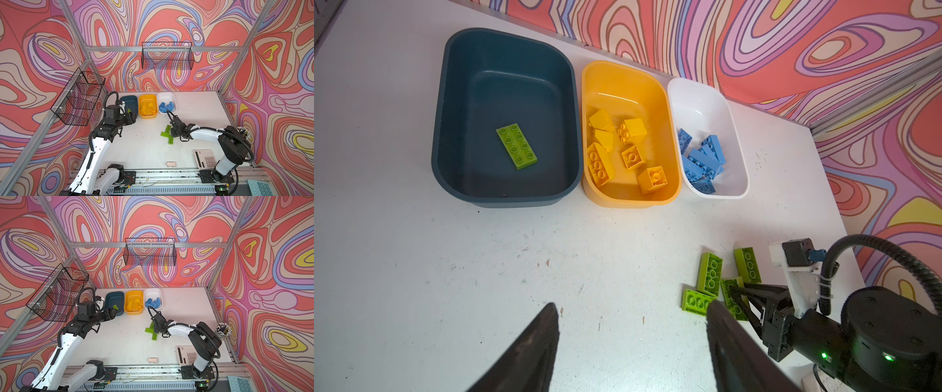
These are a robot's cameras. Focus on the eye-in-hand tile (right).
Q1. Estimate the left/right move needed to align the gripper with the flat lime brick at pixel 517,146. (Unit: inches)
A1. I'd say 6.5 inches to the left.

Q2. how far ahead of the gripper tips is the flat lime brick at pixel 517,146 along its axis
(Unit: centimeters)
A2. 26.7 centimeters in the pointing direction.

